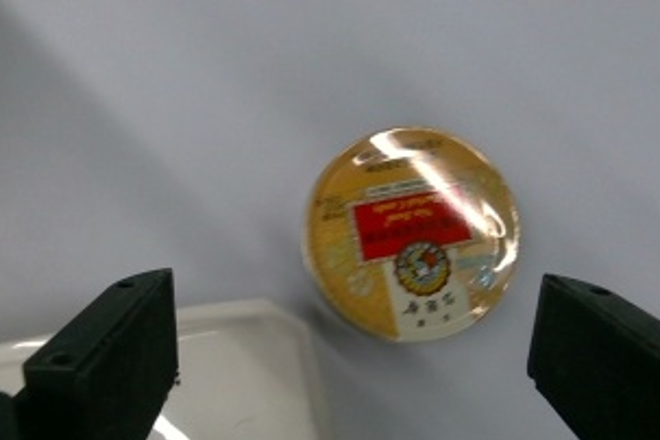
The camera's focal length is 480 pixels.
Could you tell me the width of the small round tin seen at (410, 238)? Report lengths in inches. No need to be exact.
3 in
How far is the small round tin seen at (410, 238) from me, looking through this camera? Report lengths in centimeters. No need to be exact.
15 cm
